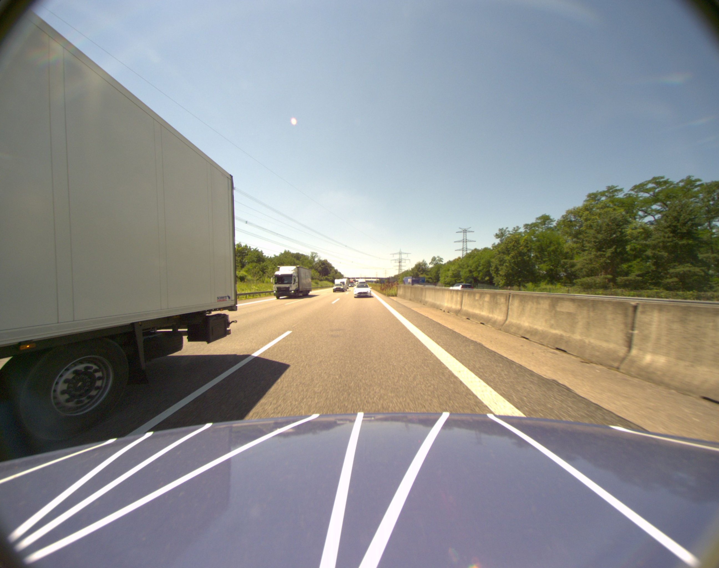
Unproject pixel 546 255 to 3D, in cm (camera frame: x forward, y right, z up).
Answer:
(6602, 4844, 823)

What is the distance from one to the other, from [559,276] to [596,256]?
33.0 metres

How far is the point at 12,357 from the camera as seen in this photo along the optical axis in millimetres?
2084

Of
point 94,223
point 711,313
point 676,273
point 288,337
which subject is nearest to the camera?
point 94,223

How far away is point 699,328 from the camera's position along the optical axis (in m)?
3.29

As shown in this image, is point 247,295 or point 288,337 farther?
point 247,295

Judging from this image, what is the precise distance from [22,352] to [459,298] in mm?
11891

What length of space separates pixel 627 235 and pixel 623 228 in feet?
8.01

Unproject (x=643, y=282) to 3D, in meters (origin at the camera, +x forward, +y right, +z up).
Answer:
(41.36, 46.32, 0.71)

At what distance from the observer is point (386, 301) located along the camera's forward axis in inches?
814

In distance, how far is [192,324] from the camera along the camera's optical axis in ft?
17.2

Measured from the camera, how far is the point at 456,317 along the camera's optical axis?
11194mm

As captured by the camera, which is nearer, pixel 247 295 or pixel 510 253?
pixel 247 295

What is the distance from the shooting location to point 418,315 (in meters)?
11.9

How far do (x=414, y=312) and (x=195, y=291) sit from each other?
10.6m

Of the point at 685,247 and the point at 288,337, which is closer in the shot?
the point at 288,337

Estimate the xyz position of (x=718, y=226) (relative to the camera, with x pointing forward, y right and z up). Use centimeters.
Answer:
(5230, 7414, 1246)

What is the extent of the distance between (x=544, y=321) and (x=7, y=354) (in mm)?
8344

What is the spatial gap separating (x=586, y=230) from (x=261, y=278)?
72068 mm

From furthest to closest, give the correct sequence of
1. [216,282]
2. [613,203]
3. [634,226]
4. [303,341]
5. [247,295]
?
[613,203] → [634,226] → [247,295] → [303,341] → [216,282]

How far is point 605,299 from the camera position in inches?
994

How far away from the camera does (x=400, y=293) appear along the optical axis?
27.4 meters

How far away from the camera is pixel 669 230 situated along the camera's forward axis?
133 ft
